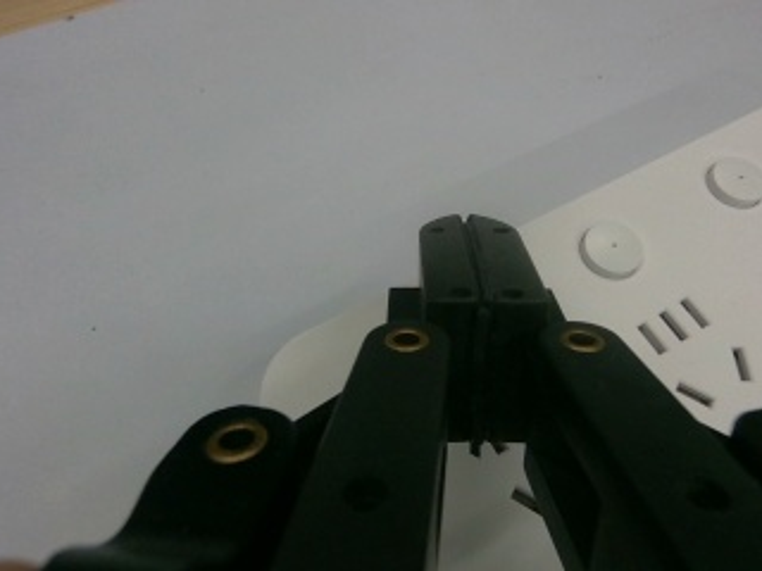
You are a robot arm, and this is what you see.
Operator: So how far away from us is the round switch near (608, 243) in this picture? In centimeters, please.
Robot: Roughly 12.6 centimeters.
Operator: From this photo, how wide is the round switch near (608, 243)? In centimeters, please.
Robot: I'd say 1.5 centimeters.
